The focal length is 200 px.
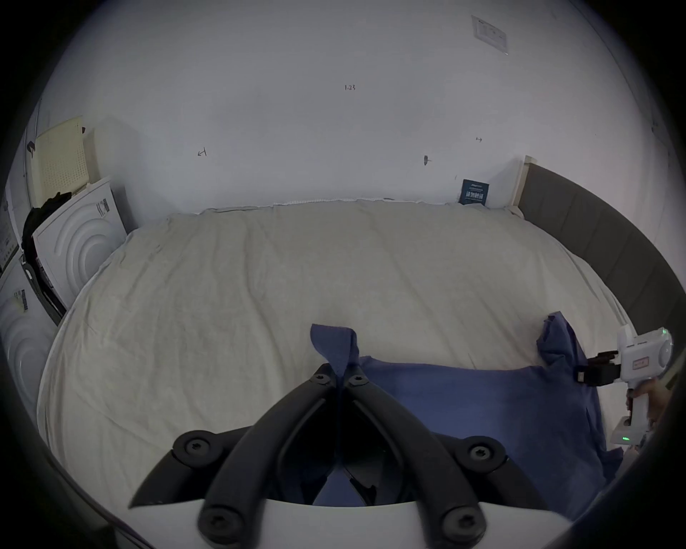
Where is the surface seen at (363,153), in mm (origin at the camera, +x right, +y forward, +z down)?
(82, 724, -494)

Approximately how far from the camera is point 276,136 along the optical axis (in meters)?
0.652

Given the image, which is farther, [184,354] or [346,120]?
[346,120]

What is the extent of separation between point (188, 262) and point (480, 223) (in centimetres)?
94.6

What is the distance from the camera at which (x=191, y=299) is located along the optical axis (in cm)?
32.5

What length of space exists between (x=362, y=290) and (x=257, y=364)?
212mm

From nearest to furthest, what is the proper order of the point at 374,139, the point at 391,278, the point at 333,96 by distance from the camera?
the point at 391,278 → the point at 333,96 → the point at 374,139

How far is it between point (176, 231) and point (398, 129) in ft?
3.084

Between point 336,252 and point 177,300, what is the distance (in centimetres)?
36.1

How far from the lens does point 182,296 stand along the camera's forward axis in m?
0.330

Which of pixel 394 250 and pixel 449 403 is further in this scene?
pixel 394 250

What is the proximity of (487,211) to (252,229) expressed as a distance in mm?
988

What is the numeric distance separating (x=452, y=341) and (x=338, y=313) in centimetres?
18.6

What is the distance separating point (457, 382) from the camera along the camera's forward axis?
20.9cm

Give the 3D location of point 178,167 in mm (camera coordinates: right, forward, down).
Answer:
(-762, 649, -501)

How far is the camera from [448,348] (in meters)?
0.265

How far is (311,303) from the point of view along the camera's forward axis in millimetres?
333

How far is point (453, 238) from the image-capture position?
1.730ft

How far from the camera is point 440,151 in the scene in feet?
2.359

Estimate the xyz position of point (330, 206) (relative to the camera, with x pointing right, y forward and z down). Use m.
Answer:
(-0.045, 0.703, -0.250)

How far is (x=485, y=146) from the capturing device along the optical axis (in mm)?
684

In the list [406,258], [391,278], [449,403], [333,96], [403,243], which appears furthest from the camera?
[333,96]
